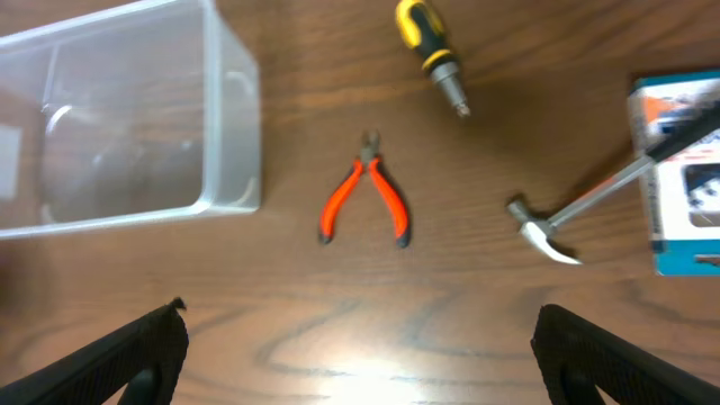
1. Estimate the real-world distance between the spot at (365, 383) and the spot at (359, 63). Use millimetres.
approximately 293 mm
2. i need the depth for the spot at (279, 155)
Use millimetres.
approximately 363 mm
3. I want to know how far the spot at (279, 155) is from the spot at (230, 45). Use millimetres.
approximately 108 mm
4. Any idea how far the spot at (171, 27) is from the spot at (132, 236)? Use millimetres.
approximately 222 mm
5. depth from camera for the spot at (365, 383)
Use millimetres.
approximately 311 mm
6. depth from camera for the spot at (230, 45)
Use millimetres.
approximately 321 mm
